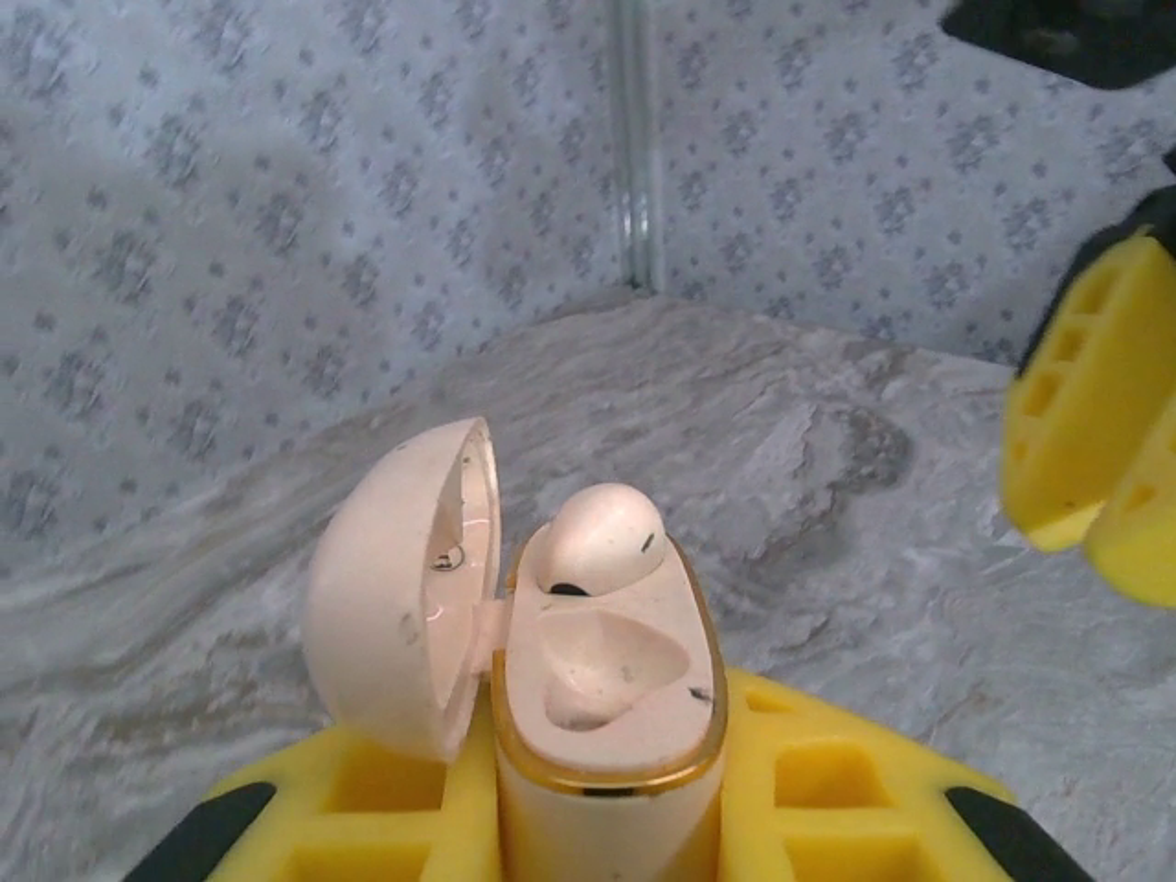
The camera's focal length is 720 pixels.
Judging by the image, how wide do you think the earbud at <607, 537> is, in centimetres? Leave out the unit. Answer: 1.6
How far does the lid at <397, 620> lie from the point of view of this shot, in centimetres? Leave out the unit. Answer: 5.7
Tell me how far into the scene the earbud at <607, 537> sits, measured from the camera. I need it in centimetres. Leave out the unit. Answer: 8.4
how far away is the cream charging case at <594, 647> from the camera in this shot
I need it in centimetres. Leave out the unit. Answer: 7.4
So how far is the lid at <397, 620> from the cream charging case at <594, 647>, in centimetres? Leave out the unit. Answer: 2.4
